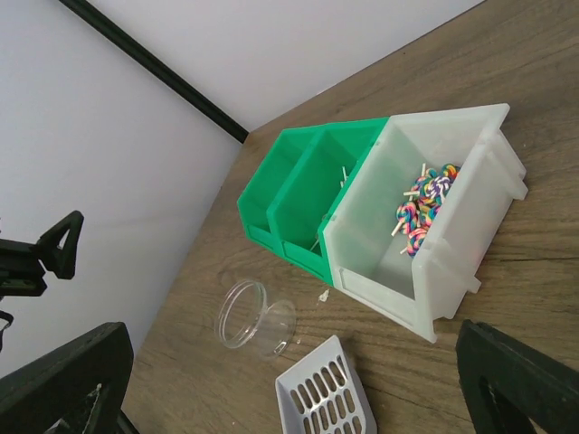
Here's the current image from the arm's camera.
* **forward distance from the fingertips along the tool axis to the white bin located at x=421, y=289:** 0.135 metres
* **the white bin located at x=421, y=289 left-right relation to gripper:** Right
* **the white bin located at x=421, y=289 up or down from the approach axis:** Down
